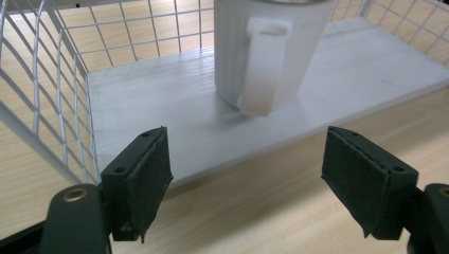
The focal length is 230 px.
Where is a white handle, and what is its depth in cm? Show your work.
Location: (268, 32)
Opposite edges: (259, 114), (270, 20)
Size in pixels = √((270 - 259)² + (114 - 20)²) = 95 px
Actual size ≈ 6.0 cm
Depth = focal length · actual size / size in pixels = 230 · 6.0 / 95 = 14.5 cm
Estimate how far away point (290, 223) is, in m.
0.167
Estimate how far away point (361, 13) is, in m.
0.350
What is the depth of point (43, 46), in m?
0.153
